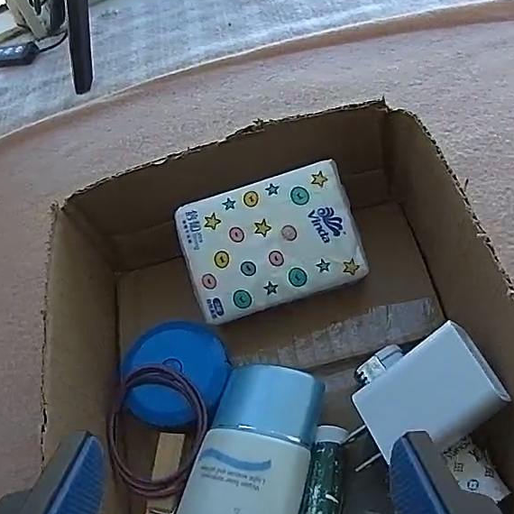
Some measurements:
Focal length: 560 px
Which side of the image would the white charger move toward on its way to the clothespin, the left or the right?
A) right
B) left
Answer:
B
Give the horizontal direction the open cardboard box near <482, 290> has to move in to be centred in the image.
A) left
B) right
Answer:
A
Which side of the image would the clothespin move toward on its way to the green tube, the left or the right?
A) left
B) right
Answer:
B
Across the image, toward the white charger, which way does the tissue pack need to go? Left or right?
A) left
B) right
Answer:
B
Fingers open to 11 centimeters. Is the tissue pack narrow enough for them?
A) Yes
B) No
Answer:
A
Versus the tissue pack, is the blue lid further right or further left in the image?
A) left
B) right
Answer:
A
